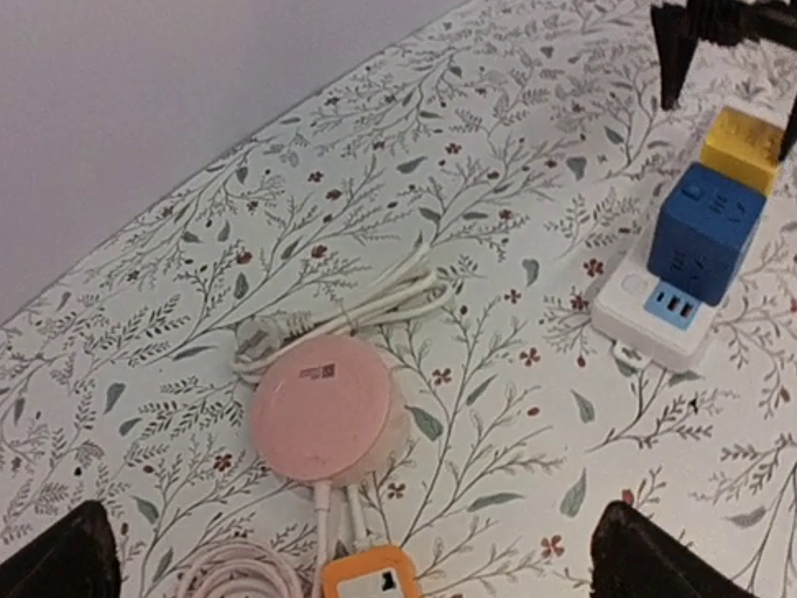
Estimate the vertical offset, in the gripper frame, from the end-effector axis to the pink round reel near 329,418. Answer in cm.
The gripper should go 14.5 cm down.
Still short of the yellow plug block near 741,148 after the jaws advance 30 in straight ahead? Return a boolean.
false
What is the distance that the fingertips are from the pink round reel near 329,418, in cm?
Approximately 24.8 cm.
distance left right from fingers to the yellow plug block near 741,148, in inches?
Maybe 10.8 in to the right.
